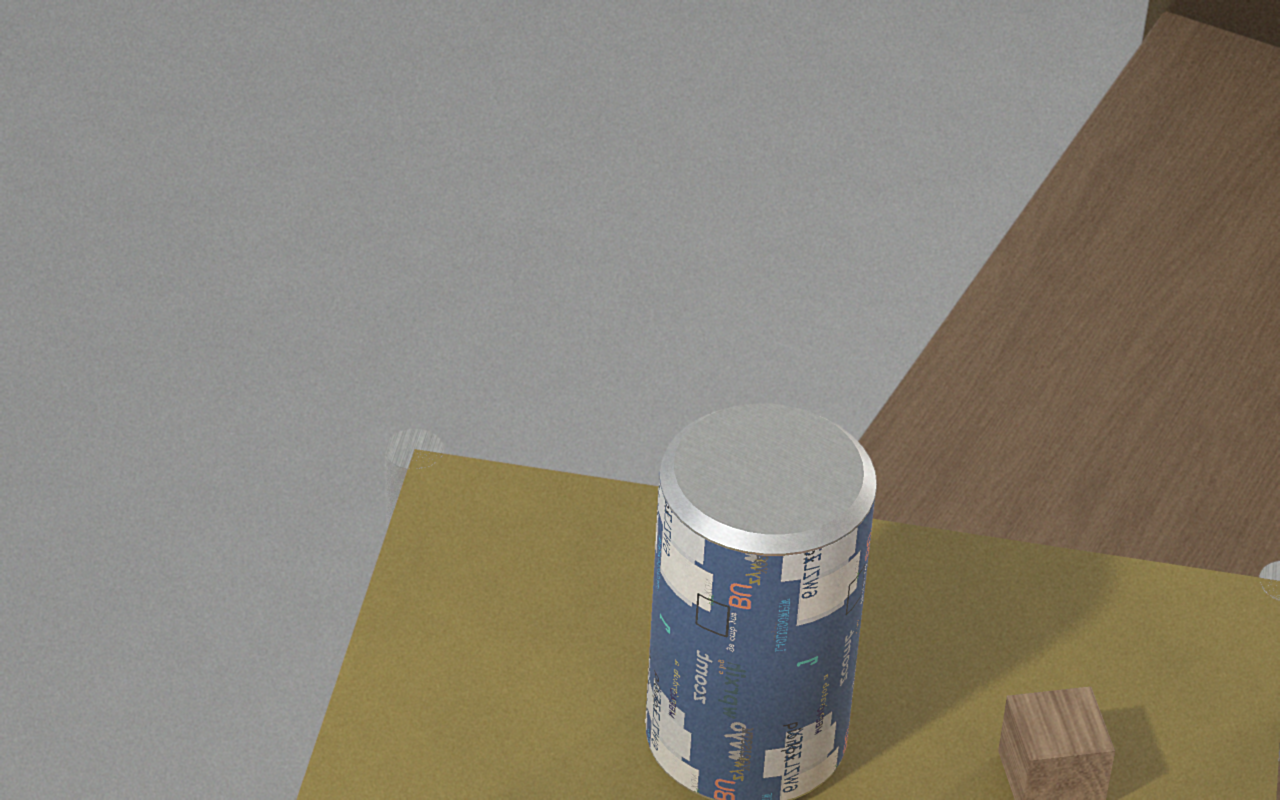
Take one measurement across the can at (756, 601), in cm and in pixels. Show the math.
Physical size ~ 6.4 cm
Edges: (653, 596), (861, 608)
Size in the image = sqrt((861 - 653)**2 + (608 - 596)**2) = 208 px
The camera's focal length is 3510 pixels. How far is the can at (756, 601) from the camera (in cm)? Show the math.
Depth = focal length * physical size / size in the image = 3510 * 6.4 / 208 = 108.0 cm
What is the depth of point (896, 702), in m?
1.16
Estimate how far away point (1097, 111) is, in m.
2.03
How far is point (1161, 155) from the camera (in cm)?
200.4
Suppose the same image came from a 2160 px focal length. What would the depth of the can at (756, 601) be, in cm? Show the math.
Depth = focal length * physical size / size in the image = 2160 * 6.4 / 208 = 66.5 cm
